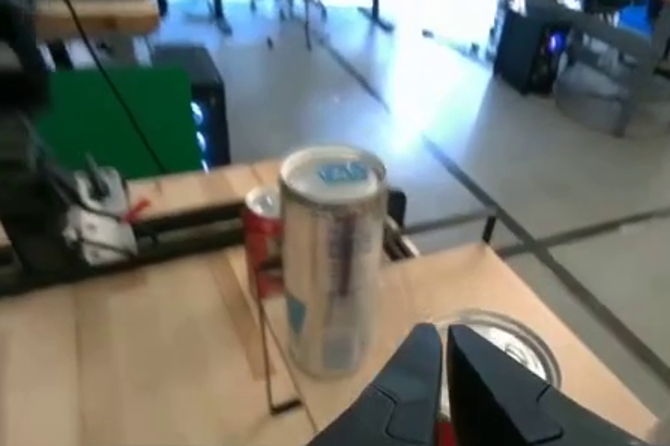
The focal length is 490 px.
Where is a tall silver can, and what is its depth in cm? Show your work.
Position in the image: (329, 174)
Edge pixels: (284, 261), (380, 261)
Apparent size = 380 - 284 = 96 px
Actual size ≈ 5.0 cm
Depth = focal length · actual size / apparent size = 490 · 5.0 / 96 = 25.5 cm
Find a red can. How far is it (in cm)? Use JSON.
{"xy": [263, 203], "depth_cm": 48.3}
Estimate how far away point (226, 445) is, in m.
0.418
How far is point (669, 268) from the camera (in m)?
2.070
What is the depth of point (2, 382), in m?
0.439
